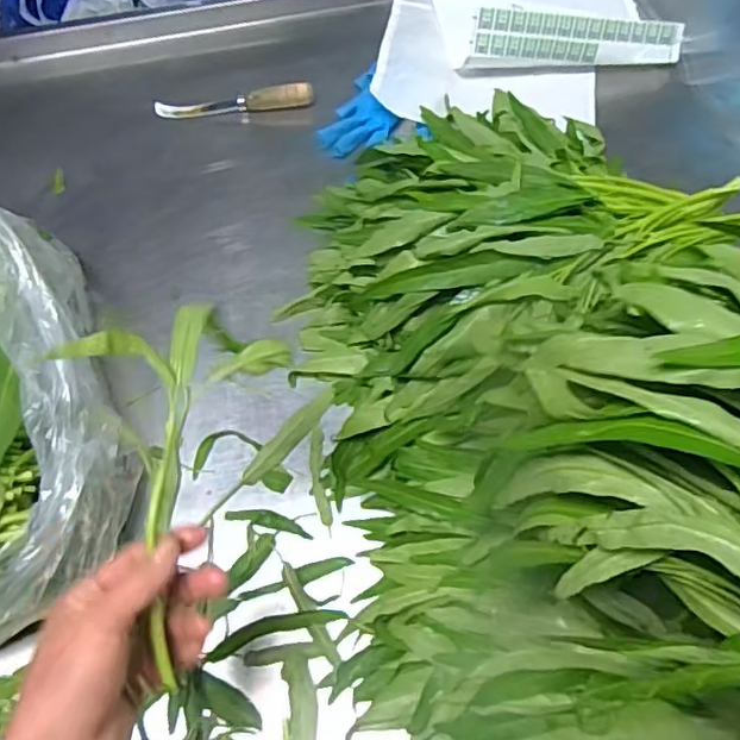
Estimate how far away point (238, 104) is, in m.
0.854
